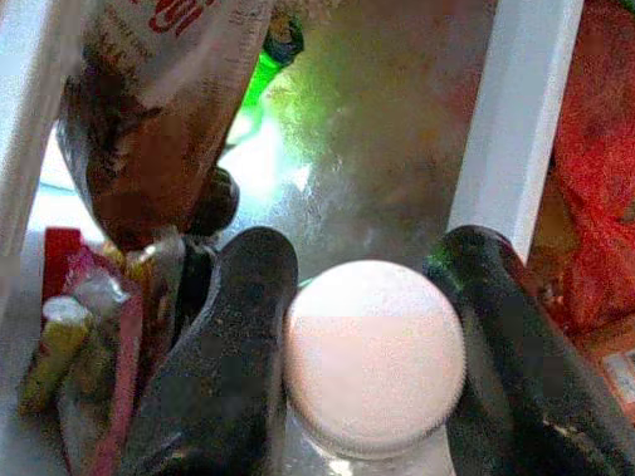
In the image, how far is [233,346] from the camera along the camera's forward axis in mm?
67

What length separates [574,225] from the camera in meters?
0.281

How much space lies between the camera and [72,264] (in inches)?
19.25

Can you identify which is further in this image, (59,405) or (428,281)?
(59,405)

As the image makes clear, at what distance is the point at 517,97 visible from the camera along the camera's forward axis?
0.185 m

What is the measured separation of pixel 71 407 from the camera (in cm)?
43.4

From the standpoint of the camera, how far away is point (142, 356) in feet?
1.281

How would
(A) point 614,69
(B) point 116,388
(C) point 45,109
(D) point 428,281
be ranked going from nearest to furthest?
(D) point 428,281, (C) point 45,109, (A) point 614,69, (B) point 116,388

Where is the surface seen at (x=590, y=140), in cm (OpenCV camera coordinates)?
(14.0, -5.1, 26.1)

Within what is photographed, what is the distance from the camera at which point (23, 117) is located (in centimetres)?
9.9

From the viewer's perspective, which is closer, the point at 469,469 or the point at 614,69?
the point at 469,469

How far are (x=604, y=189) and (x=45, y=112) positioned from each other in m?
0.261

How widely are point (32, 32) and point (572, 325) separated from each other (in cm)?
30.6

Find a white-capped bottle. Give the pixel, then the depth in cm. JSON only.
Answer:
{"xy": [375, 357], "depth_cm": 7.3}

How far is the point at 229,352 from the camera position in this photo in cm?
6.5

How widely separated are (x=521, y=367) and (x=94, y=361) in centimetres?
42.5

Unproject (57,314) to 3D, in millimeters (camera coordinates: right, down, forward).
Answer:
(-217, 64, 430)

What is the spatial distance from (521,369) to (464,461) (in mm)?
24
